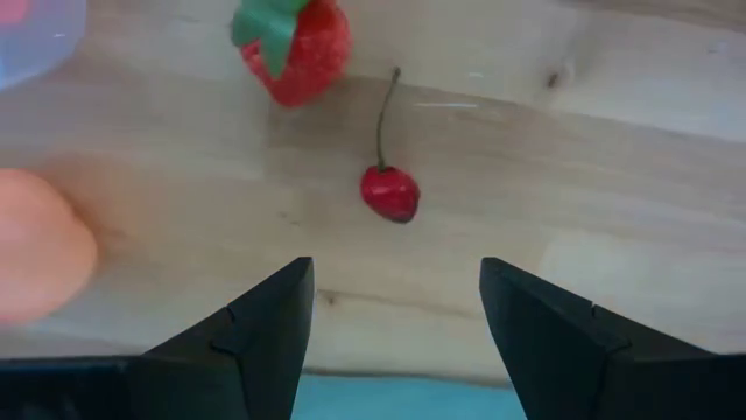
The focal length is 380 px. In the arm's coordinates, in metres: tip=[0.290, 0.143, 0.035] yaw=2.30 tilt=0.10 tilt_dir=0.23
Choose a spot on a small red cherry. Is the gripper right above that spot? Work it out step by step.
Small red cherry: at (389, 190)
Going straight down, the gripper lands at: (404, 217)
Error right in the picture ≈ -0.006 m
Error up in the picture ≈ 0.011 m
Picture right, in the arm's axes = (cos(yaw), sin(yaw)) = (cos(2.30), sin(2.30)) = (-0.666, 0.746)
Picture up, in the arm's axes = (-sin(yaw), cos(yaw)) = (-0.746, -0.666)
Move = error right * picture right + error up * picture up = -0.006 * (-0.666, 0.746) + 0.011 * (-0.746, -0.666) = (-0.004, -0.012) m
New position = tip + move = (0.290, 0.143) + (-0.004, -0.012) = (0.286, 0.131) m
Length of the move = sqrt((-0.004)^2 + (-0.012)^2) = 0.013 m
Lined up (within 0.02 m)? 0.013 < 0.02, so yes
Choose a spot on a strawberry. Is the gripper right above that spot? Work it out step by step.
Strawberry: at (322, 41)
Going straight down, the gripper lands at: (404, 217)
Error right in the picture ≈ -0.025 m
Error up in the picture ≈ 0.060 m
Picture right, in the arm's axes = (cos(yaw), sin(yaw)) = (cos(2.30), sin(2.30)) = (-0.666, 0.746)
Picture up, in the arm's axes = (-sin(yaw), cos(yaw)) = (-0.746, -0.666)
Move = error right * picture right + error up * picture up = -0.025 * (-0.666, 0.746) + 0.060 * (-0.746, -0.666) = (-0.028, -0.059) m
New position = tip + move = (0.290, 0.143) + (-0.028, -0.059) = (0.262, 0.084) m
Length of the move = sqrt((-0.028)^2 + (-0.059)^2) = 0.065 m
Lined up (within 0.02 m)? 0.065 >= 0.02, so no
